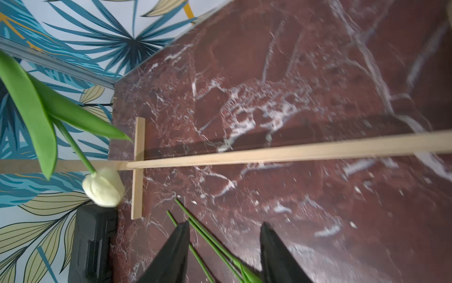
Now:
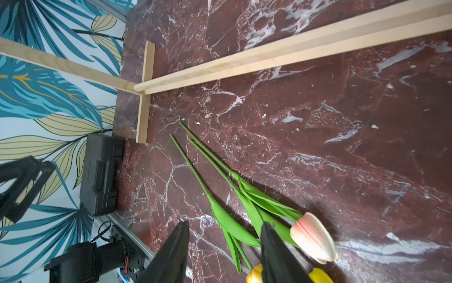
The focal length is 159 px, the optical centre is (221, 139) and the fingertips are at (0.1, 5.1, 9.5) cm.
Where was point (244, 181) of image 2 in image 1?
[247, 271]
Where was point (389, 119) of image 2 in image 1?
[363, 219]
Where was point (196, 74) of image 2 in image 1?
[189, 163]
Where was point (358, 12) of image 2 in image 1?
[320, 123]
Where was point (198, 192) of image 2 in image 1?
[201, 277]
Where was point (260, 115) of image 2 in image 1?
[253, 202]
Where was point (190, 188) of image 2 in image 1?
[192, 272]
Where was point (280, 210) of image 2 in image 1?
out of view
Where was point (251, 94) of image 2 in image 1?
[241, 180]
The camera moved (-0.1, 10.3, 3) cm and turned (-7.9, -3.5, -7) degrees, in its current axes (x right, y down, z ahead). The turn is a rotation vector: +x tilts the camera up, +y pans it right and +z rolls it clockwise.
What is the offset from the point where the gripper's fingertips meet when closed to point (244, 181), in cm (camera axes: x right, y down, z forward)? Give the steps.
In image 1: (247, 271)
Lens distortion: small, but non-square pixels can throw off triangulation
Depth ≈ 24.7 cm
Right of the camera ≈ 3.5 cm
Down from the camera ≈ 6.1 cm
From the fingertips = (right, down, depth) − fingertips = (3.5, 6.1, 24.7) − (0.1, 5.1, 9.5) = (3.4, 1.0, 15.2) cm
Is that point where the fingertips would close? no
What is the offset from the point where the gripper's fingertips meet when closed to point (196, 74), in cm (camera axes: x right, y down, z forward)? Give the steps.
In image 1: (189, 163)
Lens distortion: small, but non-square pixels can throw off triangulation
Depth ≈ 28.7 cm
Right of the camera ≈ -4.5 cm
Down from the camera ≈ -10.8 cm
From the fingertips = (right, down, depth) − fingertips = (-4.5, -10.8, 28.7) − (0.1, 5.1, 9.5) = (-4.6, -15.9, 19.2) cm
Is that point where the fingertips would close? no
